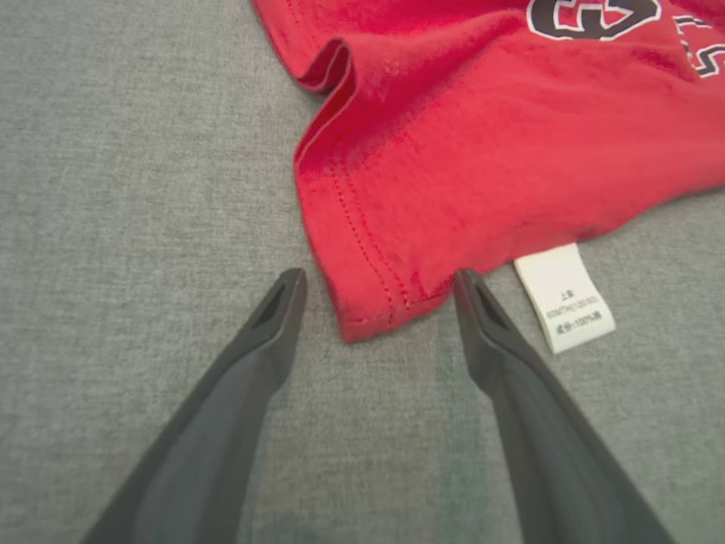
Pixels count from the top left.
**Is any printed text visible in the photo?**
Yes, there is.

**From the camera, how far is the white care label at 565,298 (m)? Leave out the unit.**
0.117

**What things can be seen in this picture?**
A red garment with a white tag, a grey surface, and two dark gripper fingers.

**Give me the range from the camera to the spot at pixel 437,212. Use m. Leave out the unit.**
0.121

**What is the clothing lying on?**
The red garment is lying on a grey fabric-like surface.

